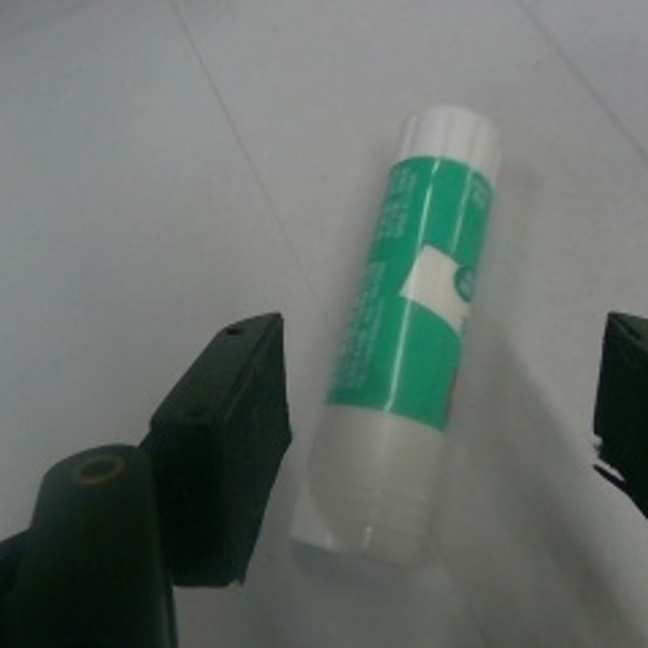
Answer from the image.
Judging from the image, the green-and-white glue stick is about nine centimetres long.
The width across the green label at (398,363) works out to two centimetres.
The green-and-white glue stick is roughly two centimetres across.
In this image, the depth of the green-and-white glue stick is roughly ten centimetres.
